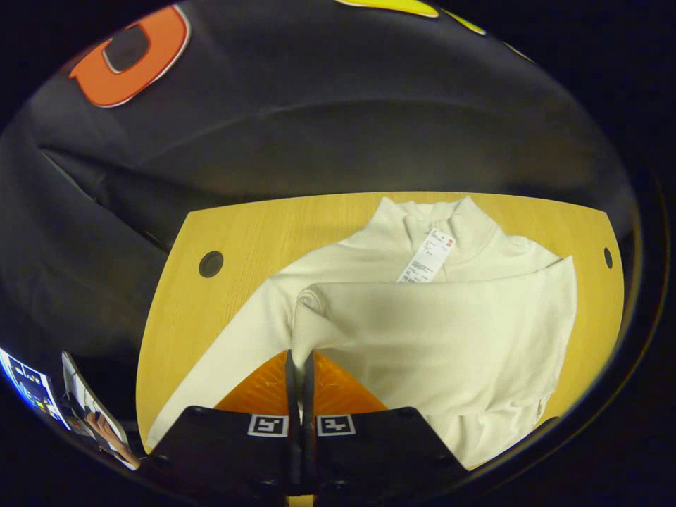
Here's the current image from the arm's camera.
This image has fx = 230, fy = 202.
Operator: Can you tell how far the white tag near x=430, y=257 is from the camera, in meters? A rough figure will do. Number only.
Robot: 0.29
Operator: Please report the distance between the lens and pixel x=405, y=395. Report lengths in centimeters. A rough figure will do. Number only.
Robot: 18
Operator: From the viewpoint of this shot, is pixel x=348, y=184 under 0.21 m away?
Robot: No.
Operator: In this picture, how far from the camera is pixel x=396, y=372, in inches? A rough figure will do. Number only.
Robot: 7
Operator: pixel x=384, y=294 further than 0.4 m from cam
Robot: No.
